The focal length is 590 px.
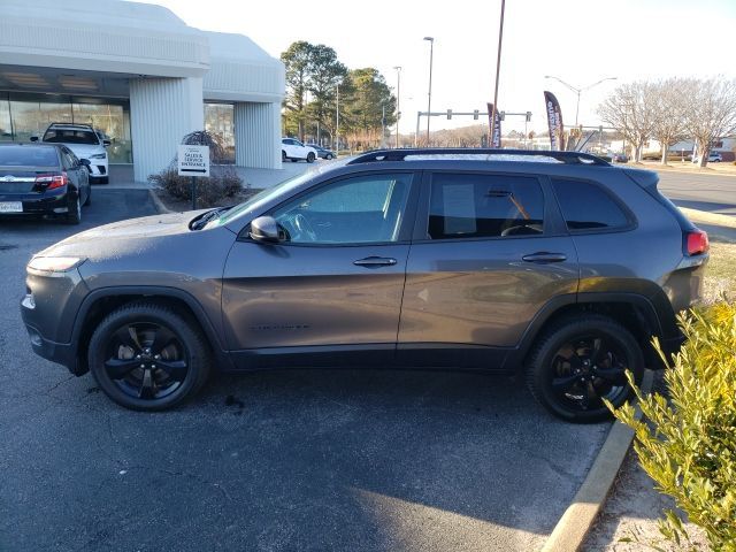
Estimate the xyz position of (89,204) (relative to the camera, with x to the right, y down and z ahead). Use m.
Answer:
(-6.54, -1.69, 13.77)

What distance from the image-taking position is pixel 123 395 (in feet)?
12.8

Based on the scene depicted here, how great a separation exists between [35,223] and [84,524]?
10.2m

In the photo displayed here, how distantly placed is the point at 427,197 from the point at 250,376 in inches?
77.0

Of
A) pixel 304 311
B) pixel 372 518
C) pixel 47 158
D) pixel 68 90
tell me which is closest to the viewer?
pixel 372 518

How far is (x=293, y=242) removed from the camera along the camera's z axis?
375 cm

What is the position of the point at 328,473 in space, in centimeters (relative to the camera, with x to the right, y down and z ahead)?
(-22, 111, 330)

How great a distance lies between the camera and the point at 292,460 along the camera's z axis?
342cm

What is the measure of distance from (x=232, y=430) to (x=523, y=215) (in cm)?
233

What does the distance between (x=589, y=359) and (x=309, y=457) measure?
1937 mm

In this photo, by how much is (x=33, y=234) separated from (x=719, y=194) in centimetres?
2521

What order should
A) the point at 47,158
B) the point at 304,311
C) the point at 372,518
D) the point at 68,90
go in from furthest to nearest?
the point at 68,90 > the point at 47,158 > the point at 304,311 > the point at 372,518

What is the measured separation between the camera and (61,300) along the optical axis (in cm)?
377

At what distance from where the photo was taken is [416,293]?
3.69 meters

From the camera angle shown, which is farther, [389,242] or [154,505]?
[389,242]

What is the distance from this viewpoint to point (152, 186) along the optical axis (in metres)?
16.7

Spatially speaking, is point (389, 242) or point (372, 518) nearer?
point (372, 518)

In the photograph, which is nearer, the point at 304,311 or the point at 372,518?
the point at 372,518

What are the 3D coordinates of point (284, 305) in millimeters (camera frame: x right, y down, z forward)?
(-526, 185, 3705)

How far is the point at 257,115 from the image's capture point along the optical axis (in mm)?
27969

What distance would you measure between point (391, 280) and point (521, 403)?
1.45 meters

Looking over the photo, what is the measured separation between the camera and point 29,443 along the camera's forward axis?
3.52m

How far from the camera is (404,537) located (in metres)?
2.81
